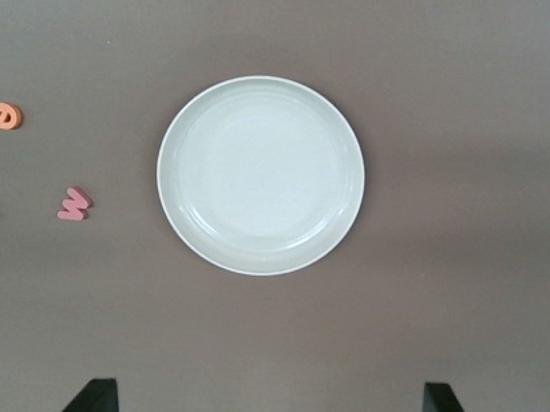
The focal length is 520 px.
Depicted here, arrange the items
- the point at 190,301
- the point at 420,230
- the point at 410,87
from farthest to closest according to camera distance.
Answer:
the point at 190,301
the point at 420,230
the point at 410,87

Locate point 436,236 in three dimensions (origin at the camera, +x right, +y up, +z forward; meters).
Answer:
(0.171, -0.032, 0.537)

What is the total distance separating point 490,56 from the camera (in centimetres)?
47.9

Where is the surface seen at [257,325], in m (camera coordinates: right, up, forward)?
(-0.019, -0.133, 0.579)

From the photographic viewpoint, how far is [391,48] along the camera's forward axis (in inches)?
18.95

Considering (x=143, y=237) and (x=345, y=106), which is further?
(x=143, y=237)

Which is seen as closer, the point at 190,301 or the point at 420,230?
the point at 420,230

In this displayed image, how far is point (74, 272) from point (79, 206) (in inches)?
3.09

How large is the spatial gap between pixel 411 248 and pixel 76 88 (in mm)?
370

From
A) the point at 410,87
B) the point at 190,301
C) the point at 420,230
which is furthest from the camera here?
the point at 190,301

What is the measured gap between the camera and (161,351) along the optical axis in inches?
23.36

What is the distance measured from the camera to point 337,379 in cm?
59.7

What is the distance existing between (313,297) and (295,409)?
0.151 meters

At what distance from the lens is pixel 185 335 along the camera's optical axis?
58.5 cm

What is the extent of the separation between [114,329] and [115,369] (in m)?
0.053

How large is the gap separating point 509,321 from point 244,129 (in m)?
0.363

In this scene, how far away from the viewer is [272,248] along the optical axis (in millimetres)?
542

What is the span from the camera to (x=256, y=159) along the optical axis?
0.516 m

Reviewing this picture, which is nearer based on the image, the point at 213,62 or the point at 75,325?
the point at 213,62

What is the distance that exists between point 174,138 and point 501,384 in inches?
18.21

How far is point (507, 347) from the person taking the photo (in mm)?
575

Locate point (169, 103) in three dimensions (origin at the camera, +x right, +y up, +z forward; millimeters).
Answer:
(-101, 99, 506)

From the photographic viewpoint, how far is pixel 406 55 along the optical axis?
48.3cm
